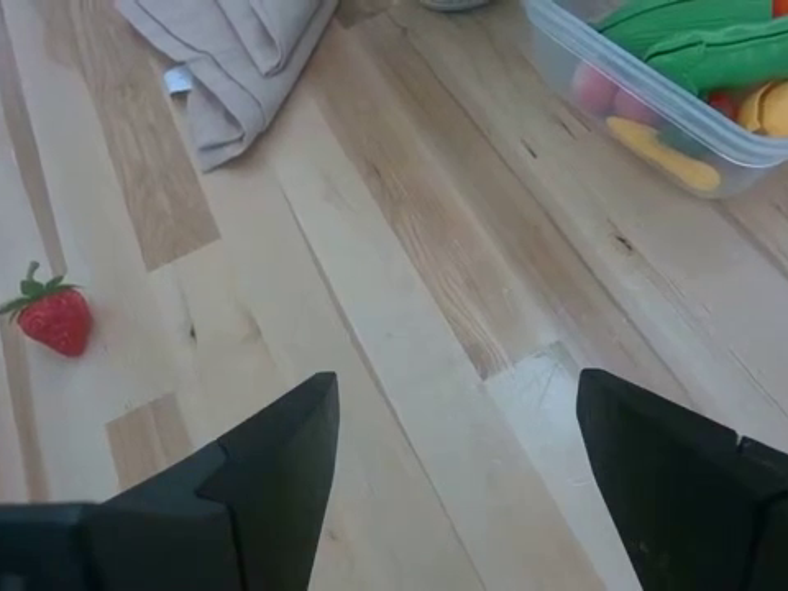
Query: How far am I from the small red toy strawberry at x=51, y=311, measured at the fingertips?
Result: Estimated at 25.2 cm.
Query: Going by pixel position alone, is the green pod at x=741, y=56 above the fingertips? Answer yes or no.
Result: Yes.
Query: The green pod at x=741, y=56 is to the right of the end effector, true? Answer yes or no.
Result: yes
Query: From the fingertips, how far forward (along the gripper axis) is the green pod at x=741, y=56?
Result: It's 19.0 cm.
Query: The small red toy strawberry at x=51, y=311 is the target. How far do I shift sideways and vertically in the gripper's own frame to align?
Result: You'd move 19.4 cm to the left and 4.5 cm down.
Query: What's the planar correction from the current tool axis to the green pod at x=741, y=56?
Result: To center the green pod at x=741, y=56 on the tool axis, the gripper moves 15.3 cm to the right and 7.6 cm up.
